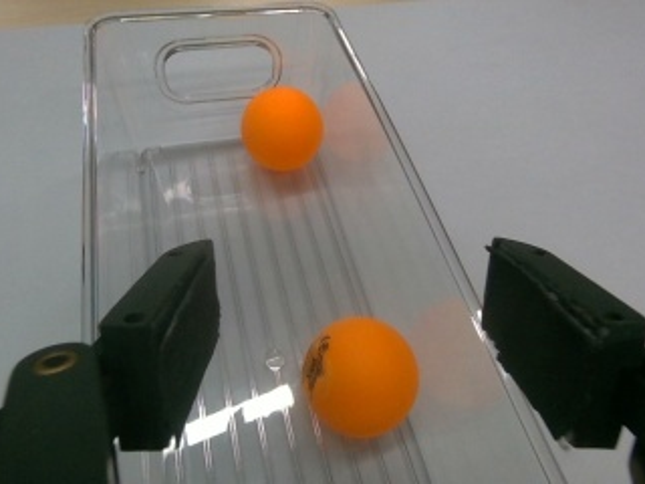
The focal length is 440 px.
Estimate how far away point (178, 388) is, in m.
0.076
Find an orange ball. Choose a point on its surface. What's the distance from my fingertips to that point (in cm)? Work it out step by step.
Where the fingertips would meet: at (346, 271), depth ≈ 11.4 cm
Orange ball: at (359, 366), depth ≈ 14.0 cm
Ahead = object depth - fingertip depth = 14.0 - 11.4 = 2.6 cm
Right of the fingertips ≈ 0.7 cm
Down from the fingertips ≈ 3.2 cm
Straight-line distance = sqrt(ahead^2 + right^2 + down^2) = sqrt(2.6^2 + 0.7^2 + 3.2^2) = 4.2 cm
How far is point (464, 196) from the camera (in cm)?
23.4
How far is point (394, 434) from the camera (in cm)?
16.8
